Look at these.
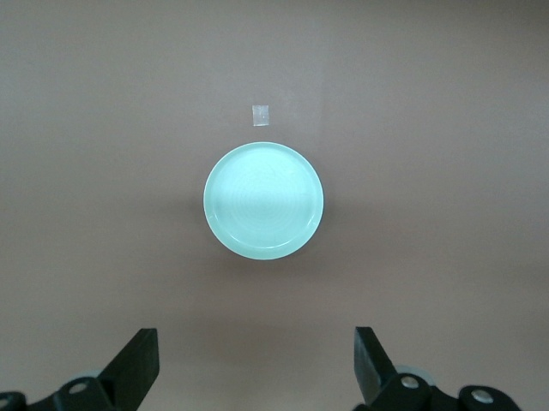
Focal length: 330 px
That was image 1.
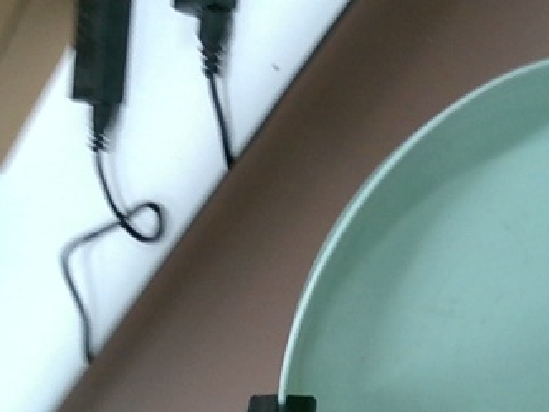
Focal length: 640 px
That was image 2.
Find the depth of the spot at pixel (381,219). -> 160 mm
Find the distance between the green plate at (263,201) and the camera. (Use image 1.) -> 527 mm
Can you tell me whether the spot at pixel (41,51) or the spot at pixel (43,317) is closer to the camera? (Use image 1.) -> The spot at pixel (41,51)
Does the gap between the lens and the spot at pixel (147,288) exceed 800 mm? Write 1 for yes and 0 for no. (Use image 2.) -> 0
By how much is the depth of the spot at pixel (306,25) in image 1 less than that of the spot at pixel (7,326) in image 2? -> 195 mm
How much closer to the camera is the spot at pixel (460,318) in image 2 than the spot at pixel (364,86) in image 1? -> 315 mm
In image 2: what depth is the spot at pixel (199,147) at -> 505 mm
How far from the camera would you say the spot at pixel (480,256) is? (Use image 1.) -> 548 mm
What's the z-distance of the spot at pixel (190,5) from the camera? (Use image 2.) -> 483 mm
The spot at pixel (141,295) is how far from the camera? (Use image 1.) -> 556 mm
